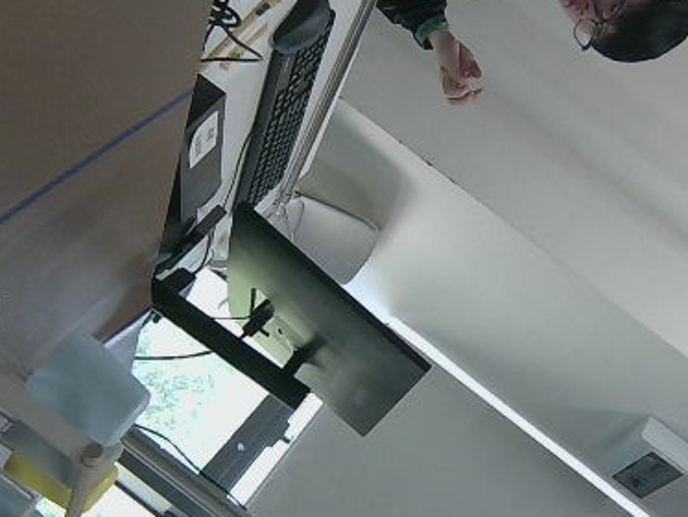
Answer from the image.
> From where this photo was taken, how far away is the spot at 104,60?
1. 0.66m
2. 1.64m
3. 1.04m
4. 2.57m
1.
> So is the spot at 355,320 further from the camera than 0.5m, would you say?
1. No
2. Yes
2.
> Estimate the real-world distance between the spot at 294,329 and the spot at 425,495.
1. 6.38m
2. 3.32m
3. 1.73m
3.
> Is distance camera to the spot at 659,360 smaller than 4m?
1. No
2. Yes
2.
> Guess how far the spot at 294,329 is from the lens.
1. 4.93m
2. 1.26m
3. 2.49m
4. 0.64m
2.
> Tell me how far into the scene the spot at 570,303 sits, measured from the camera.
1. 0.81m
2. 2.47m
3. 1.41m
2.
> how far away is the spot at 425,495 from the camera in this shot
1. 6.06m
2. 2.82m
2.
